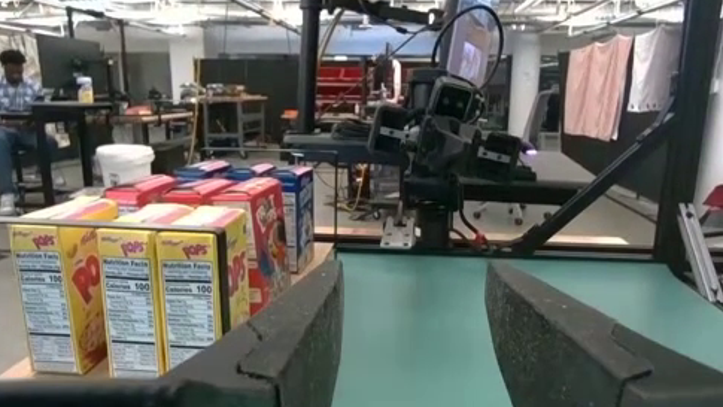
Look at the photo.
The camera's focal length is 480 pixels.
In terms of distance from the camera, does the point at (509, 155) exceed the point at (665, 252)? Return a boolean. false
What depth does the camera see the point at (248, 112) at? 214.9 inches
does the point at (178, 99) sit further than 300 inches away from the lens
Return a boolean. false
Please estimate how far the point at (509, 155) lies from the point at (665, 252). 12.5 inches
Which has the lower depth value, the point at (561, 312) or the point at (667, 234)? the point at (561, 312)
Please report the distance between the lens and the point at (45, 46). 155.3 inches
